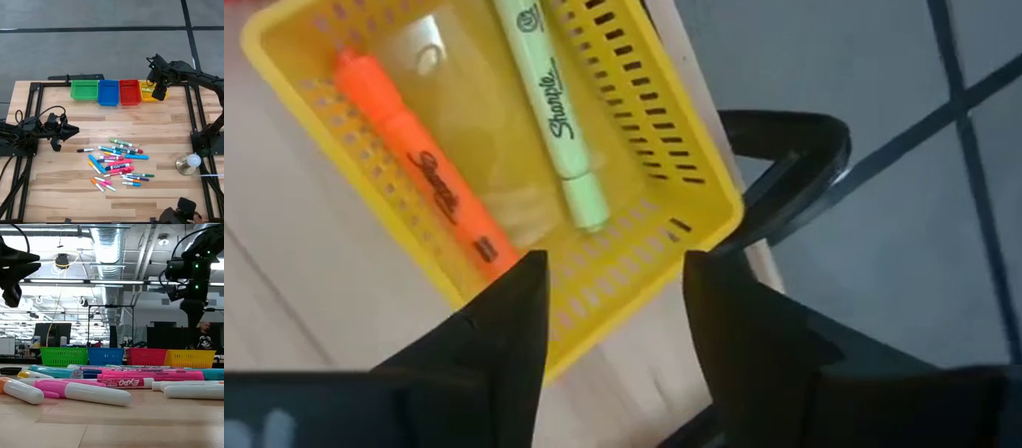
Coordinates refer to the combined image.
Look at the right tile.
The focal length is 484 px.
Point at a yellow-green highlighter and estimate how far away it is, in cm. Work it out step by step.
Pixel: (547, 92)
Endpoints: (531, 100), (566, 89)
Apparent span = √((566 - 531)² + (100 - 89)²) = 37 px
True span ≈ 1.6 cm
Distance = focal length × true span / apparent span = 484 × 1.6 / 37 = 20.9 cm
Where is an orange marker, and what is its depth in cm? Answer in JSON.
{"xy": [413, 159], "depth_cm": 18.8}
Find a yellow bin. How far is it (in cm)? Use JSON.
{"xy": [688, 159], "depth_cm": 19.9}
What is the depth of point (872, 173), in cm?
144.9
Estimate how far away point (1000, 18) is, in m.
1.537
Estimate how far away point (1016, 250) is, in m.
1.745
